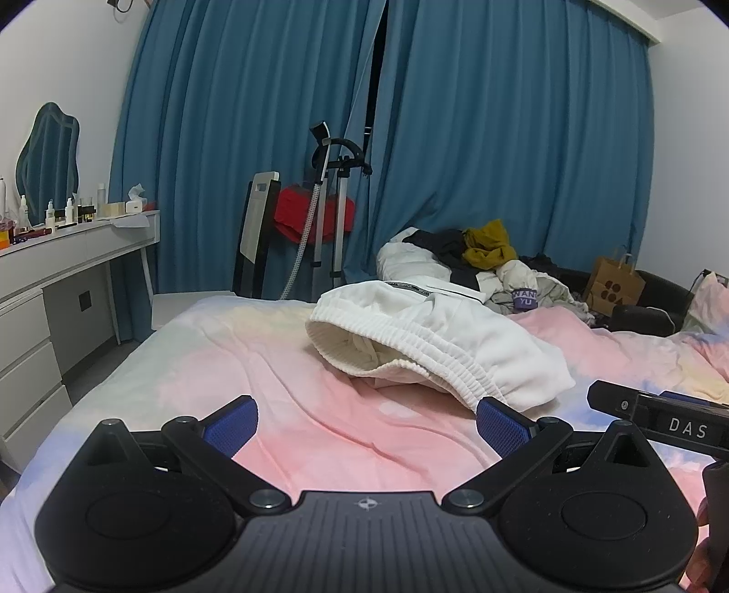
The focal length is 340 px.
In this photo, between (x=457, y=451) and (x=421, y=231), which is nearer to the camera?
(x=457, y=451)

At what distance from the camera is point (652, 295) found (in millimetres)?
1374

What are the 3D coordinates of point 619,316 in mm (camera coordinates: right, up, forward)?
(1026, -10, 1114)

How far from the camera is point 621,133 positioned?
4.590 ft

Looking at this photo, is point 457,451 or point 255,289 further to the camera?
point 255,289

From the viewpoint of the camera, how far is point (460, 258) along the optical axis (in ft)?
4.680

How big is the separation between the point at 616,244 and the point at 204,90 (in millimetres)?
2564

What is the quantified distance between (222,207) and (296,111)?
0.640 meters

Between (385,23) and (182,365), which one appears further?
(385,23)

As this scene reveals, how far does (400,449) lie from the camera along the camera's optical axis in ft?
1.207

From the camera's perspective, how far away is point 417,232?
162.8 cm

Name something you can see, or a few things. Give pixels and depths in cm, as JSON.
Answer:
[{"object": "blue curtains", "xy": [500, 137], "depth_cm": 154.7}, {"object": "bed", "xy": [283, 365], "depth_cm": 48.8}, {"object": "white garment", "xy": [436, 346], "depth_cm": 40.1}]

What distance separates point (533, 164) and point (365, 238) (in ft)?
3.365

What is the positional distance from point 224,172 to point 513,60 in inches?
67.59

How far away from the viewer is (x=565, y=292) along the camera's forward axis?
1.292 meters

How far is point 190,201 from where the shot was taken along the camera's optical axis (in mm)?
1599

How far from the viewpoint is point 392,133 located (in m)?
1.580

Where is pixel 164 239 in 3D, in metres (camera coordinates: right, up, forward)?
(-1.143, 0.419, 1.639)
